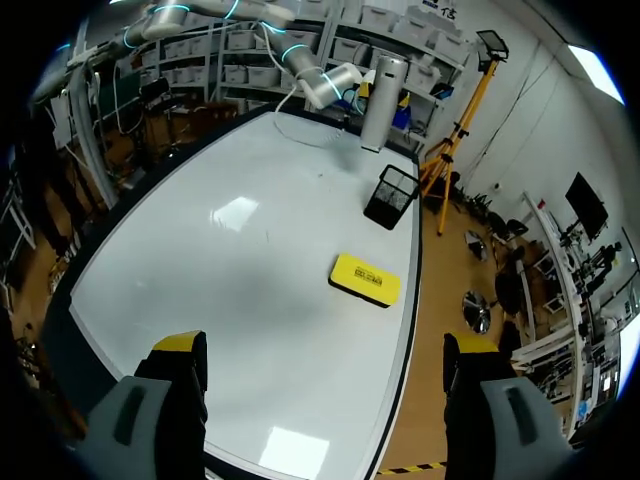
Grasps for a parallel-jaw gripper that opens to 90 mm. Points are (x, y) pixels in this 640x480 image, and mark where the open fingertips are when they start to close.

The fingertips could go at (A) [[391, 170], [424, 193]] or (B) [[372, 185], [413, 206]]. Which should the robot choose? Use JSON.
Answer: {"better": "B", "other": "misses"}

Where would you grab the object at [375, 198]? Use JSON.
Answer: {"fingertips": [[376, 179], [415, 202]]}

